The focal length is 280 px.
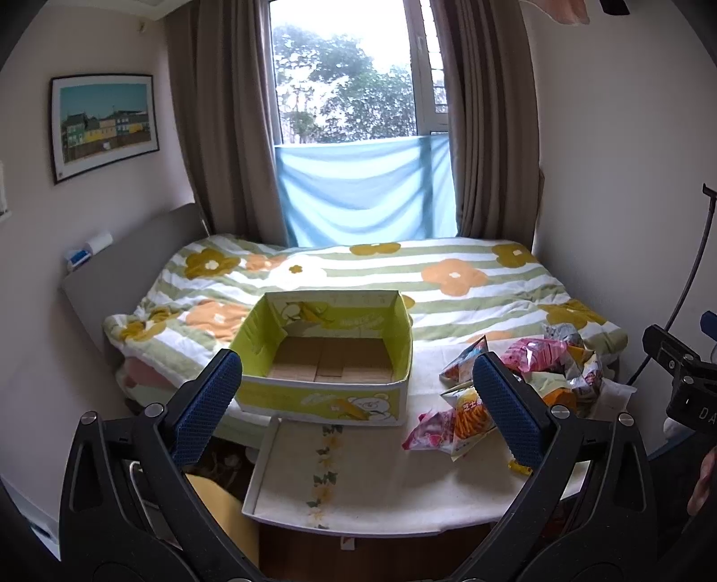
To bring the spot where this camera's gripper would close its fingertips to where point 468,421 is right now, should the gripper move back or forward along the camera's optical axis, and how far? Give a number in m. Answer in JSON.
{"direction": "forward", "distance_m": 0.200}

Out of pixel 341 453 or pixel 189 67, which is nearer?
pixel 341 453

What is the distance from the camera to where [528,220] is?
1.391 metres

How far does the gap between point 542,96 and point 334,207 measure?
1.438 meters

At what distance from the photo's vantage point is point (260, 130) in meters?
1.345

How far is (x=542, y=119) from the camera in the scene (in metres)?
1.082

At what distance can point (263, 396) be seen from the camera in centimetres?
38.9

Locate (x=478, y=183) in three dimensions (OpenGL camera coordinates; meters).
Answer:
(0.671, 0.501, -1.373)

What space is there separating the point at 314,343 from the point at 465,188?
1.246 meters

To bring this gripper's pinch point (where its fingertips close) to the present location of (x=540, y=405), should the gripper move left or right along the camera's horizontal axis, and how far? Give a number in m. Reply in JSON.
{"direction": "right", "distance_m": 0.063}

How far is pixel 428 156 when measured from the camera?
1.524m

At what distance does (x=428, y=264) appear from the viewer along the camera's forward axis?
1254 millimetres

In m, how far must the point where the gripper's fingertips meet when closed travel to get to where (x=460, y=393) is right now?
0.327

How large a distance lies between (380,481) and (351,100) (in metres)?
1.745

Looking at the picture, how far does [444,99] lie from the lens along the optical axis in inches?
53.30

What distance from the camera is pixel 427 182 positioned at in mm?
1598

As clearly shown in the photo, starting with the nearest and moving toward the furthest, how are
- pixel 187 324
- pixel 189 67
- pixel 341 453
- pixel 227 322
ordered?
pixel 341 453 < pixel 187 324 < pixel 227 322 < pixel 189 67

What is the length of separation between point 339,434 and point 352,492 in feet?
0.368

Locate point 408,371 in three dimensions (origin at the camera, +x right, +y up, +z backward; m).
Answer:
(0.071, -0.139, -0.370)

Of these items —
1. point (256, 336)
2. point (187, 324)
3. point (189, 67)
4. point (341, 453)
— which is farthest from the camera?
point (189, 67)

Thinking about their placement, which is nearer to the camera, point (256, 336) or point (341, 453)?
point (341, 453)

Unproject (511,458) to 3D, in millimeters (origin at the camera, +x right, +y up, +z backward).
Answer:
(242, -293, -312)

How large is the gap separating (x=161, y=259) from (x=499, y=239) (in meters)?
1.882

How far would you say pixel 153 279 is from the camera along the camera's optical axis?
3.616ft

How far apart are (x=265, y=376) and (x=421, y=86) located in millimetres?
1651

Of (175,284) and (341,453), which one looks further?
(175,284)

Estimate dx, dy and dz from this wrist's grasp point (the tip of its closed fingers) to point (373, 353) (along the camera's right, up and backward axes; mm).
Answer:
(33, -136, -438)
